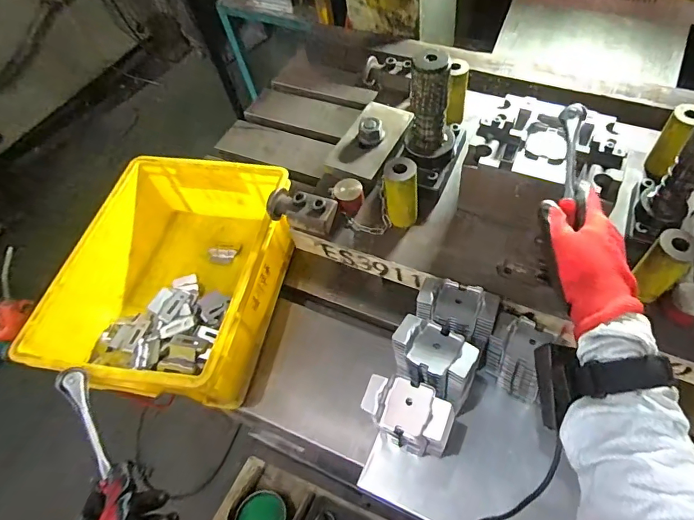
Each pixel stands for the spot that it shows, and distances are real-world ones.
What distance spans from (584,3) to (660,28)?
0.209 metres

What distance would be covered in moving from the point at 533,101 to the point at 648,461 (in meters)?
0.424

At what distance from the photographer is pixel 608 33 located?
1085 mm

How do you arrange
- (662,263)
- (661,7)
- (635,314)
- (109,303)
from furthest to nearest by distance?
1. (661,7)
2. (109,303)
3. (662,263)
4. (635,314)

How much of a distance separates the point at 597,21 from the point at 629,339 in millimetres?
1167

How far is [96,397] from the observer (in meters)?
1.556

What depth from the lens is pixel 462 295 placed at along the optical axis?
1.736 feet

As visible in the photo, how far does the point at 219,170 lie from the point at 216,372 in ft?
1.073

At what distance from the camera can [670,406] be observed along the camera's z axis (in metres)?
0.296

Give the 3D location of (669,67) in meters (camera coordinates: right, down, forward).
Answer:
(0.794, -0.474, 1.002)

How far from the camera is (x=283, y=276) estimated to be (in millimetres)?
737

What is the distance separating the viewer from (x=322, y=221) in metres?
0.588

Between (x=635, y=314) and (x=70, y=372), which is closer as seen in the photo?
(x=635, y=314)

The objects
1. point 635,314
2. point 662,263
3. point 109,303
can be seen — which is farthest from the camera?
point 109,303

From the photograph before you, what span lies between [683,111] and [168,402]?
66.47 inches

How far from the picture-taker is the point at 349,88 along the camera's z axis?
103.7 centimetres

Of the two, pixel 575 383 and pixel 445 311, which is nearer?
pixel 575 383

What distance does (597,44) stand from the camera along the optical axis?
1083 millimetres

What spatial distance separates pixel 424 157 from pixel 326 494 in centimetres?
52.9

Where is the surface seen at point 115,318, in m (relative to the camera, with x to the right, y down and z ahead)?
(-0.350, 0.087, 0.730)

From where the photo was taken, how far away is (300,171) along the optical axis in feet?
2.803

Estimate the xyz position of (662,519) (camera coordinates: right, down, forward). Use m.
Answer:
(0.198, 0.162, 0.268)

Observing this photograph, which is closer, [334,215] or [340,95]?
[334,215]
